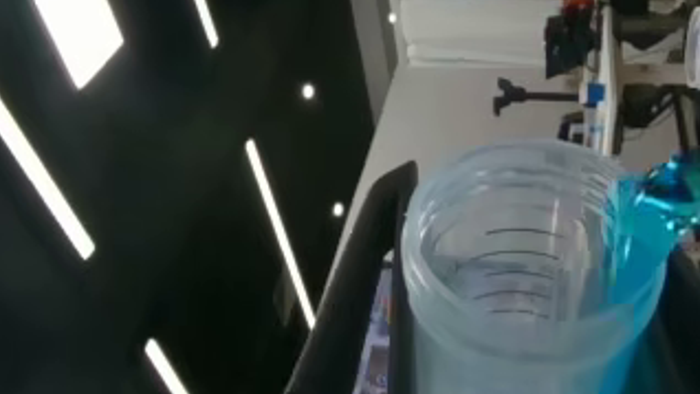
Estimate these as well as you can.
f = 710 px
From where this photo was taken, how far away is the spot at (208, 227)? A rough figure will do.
436cm
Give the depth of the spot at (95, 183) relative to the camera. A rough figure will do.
375cm
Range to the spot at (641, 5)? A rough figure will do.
332cm
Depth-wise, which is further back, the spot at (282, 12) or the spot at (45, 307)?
The spot at (282, 12)
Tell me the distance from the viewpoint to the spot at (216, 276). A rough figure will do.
441cm
